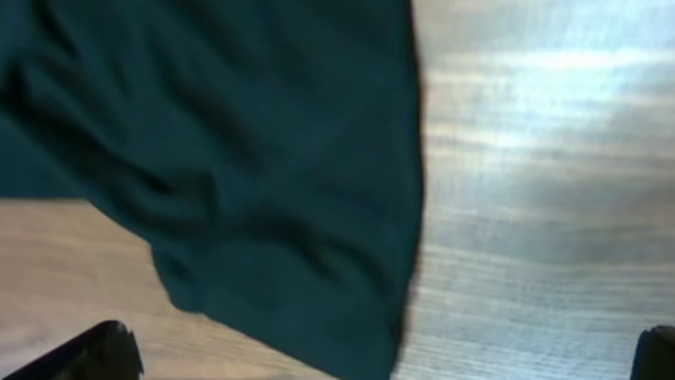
The surface at (442, 271) is it farther from camera than the surface at (239, 360)?
No
Which is closer to where the photo was taken from, the surface at (580, 136) or the surface at (306, 228)?
surface at (580, 136)
Tell me if the surface at (647, 176) is beyond 0.51 m from the camera.
No
How far is the surface at (239, 360) located from the surface at (442, 271) (m)?
0.131
Please report the distance between the lens and the surface at (586, 123). (in m)
0.247
is the surface at (56, 300) closer than 0.94 m to the camera
Yes
